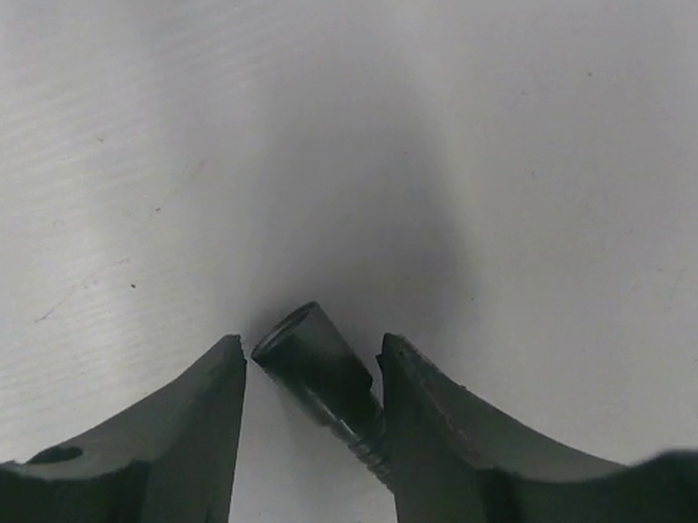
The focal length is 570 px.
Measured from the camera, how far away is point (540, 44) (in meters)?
0.15

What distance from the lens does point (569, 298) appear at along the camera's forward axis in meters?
0.16

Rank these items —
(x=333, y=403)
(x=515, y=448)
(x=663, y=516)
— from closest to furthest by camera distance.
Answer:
(x=663, y=516) < (x=515, y=448) < (x=333, y=403)

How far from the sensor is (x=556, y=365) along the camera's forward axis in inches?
6.28

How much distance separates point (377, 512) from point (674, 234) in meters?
0.11

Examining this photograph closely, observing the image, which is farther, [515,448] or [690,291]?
[690,291]

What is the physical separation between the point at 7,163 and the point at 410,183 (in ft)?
0.35

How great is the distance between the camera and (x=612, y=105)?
0.513ft

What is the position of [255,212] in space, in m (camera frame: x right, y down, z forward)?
(-0.025, -0.013, 0.151)

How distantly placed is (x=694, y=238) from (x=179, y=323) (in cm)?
14.3

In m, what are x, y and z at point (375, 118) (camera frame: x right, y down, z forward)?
(0.007, -0.038, 0.152)

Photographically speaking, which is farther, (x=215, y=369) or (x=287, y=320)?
(x=287, y=320)

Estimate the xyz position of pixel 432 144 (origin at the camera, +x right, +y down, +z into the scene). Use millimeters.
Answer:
(22, -31, 153)

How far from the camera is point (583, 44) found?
15.5 cm

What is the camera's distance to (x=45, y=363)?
0.15 meters

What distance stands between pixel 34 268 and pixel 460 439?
0.12 meters

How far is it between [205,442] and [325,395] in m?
0.04

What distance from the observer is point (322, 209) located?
152 millimetres

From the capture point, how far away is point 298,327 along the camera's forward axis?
0.14 metres

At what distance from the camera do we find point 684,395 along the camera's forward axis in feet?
0.54

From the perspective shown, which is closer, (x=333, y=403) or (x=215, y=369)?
(x=215, y=369)

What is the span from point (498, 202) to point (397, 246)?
0.097ft

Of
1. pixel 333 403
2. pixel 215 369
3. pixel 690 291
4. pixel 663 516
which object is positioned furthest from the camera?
pixel 690 291
